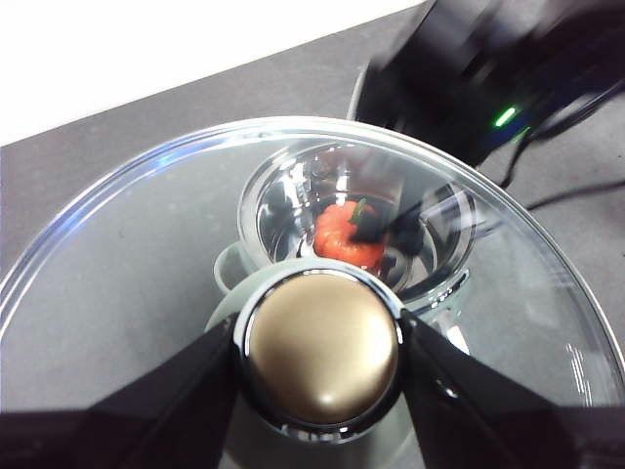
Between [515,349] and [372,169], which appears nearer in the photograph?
[372,169]

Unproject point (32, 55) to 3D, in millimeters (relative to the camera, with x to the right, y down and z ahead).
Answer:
(-419, -263, 647)

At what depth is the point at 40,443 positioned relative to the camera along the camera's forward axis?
0.172 ft

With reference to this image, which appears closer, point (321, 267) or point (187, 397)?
point (187, 397)

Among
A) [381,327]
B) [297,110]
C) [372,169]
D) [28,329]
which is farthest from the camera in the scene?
[297,110]

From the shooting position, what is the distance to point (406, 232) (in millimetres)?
204

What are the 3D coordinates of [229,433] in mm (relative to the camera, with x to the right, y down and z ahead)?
(-24, 52, 117)

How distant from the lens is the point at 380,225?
0.675 ft

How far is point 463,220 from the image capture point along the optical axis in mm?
189

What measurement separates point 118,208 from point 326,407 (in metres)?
0.115

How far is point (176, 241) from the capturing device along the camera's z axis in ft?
1.848

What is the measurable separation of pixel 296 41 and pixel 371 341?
2.808 ft

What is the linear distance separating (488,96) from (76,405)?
493mm

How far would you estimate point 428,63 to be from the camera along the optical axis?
10.57 inches

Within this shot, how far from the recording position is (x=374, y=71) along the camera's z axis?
0.295 meters

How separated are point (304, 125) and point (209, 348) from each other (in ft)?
0.355

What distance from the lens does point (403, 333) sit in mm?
116
